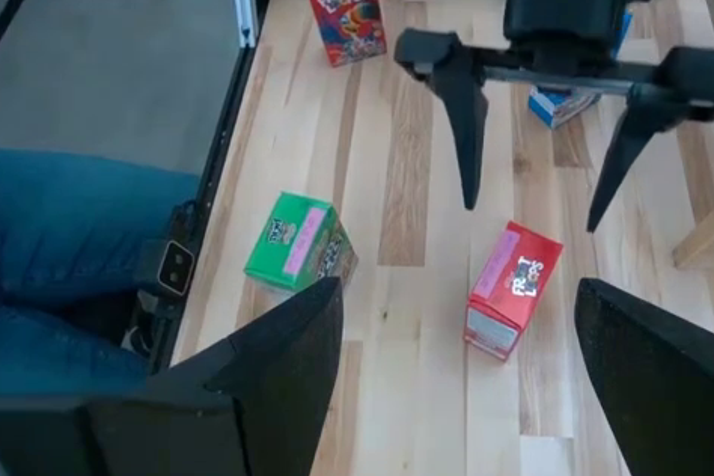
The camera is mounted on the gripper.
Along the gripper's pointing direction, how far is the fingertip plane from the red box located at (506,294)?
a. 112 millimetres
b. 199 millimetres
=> b.
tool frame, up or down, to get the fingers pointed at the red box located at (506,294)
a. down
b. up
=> a.
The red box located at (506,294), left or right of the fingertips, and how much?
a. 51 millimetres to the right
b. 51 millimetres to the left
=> a.
